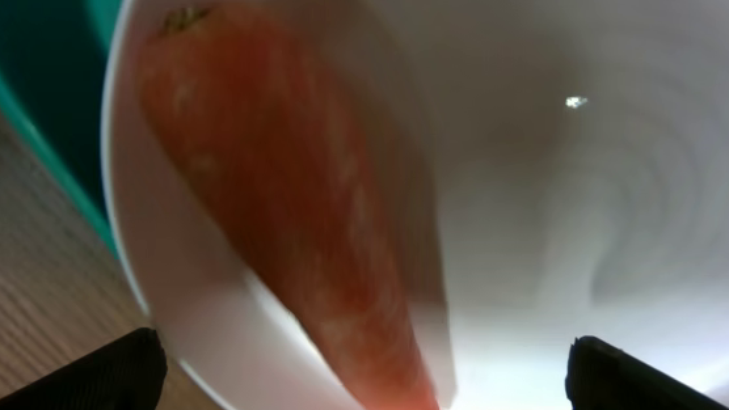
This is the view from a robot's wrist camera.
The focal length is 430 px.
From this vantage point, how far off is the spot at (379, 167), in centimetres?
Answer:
9.9 cm
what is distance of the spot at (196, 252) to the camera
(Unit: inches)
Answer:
3.9 in
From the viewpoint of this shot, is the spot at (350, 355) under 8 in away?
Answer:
yes
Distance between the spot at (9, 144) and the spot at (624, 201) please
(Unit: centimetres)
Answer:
14.6 cm
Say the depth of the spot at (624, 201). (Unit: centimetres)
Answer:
9.8 cm
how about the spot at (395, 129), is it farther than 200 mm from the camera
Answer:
no
